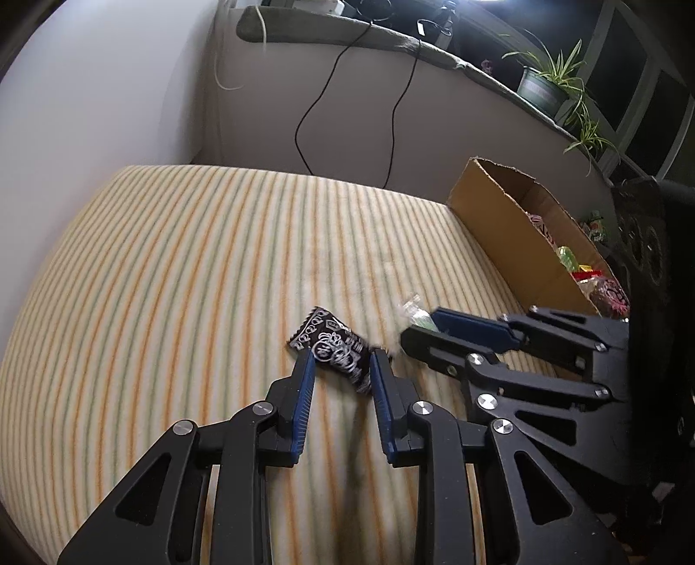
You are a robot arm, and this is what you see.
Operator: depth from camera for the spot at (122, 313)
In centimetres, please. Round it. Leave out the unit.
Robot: 11
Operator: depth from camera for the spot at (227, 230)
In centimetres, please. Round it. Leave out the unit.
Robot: 17
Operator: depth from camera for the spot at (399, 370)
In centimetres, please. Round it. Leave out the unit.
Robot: 14
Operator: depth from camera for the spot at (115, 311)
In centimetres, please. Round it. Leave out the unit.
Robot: 11
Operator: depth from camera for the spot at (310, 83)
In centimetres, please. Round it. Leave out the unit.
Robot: 38
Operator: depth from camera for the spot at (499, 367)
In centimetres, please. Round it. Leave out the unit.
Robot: 10
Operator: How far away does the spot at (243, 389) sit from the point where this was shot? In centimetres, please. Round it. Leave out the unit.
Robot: 11
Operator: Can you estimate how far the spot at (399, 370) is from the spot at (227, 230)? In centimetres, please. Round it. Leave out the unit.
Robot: 14
